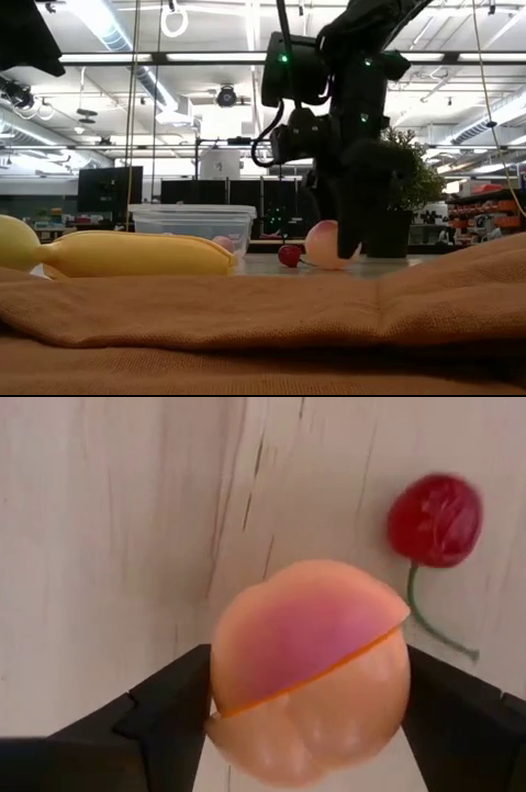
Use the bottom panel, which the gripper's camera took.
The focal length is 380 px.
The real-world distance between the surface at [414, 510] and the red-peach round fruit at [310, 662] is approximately 5.3 cm.
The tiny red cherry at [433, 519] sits 10.0 cm from the camera.
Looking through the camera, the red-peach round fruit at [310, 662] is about 7.9 cm away.
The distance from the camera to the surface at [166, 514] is 11.8 cm.
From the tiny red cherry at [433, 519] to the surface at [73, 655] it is 11.8 cm.
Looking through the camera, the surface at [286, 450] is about 11.5 cm away.
